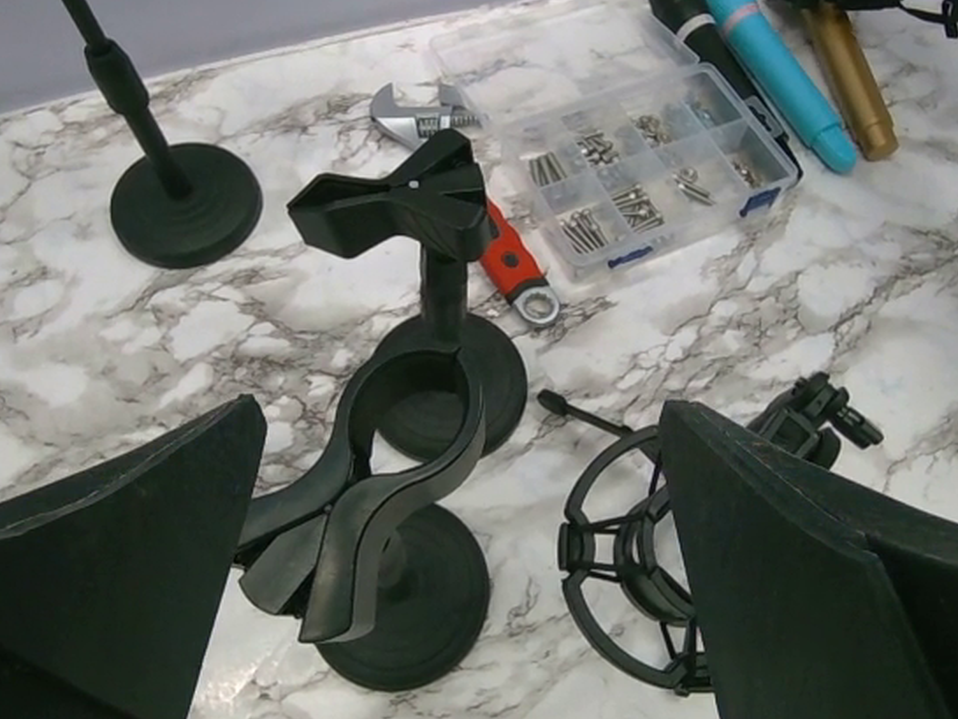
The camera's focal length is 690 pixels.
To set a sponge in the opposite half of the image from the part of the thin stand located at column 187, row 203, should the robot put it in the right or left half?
Right.
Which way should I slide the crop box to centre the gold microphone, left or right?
Right.
